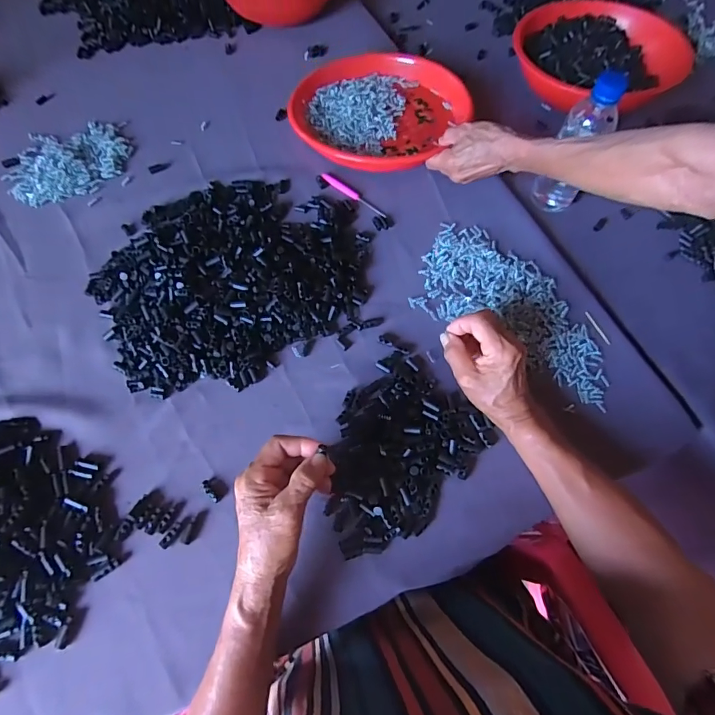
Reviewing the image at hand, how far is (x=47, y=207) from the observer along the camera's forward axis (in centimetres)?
56.3

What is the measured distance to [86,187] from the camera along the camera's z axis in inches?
22.75

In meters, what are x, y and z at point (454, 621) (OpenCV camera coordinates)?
(0.084, 0.227, 0.373)

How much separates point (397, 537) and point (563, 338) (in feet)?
0.97

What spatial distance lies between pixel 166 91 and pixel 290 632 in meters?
0.75

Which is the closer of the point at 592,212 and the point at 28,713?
the point at 28,713

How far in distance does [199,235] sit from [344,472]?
32.6 cm

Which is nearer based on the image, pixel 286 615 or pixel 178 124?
pixel 286 615

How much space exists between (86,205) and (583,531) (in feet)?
2.26

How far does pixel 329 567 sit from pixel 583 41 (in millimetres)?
821

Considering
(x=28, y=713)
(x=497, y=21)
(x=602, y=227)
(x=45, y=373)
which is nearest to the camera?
(x=28, y=713)

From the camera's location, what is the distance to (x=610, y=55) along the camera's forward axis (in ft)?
2.15

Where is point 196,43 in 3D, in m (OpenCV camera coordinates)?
(-0.264, -0.515, 0.711)

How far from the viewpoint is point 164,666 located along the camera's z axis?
37.0 cm

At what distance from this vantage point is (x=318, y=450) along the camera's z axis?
36.4 centimetres

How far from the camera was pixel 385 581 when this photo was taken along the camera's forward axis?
40.3 cm

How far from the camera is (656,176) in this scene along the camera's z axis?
0.36 m

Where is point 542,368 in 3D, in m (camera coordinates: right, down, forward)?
(0.210, 0.013, 0.491)

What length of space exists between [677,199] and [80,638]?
24.54 inches

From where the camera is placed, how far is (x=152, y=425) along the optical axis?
45.3 cm

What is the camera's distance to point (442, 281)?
534 millimetres

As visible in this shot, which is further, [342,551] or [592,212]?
[592,212]

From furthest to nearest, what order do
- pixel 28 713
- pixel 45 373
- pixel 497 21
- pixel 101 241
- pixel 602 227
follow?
pixel 497 21 > pixel 602 227 > pixel 101 241 > pixel 45 373 > pixel 28 713
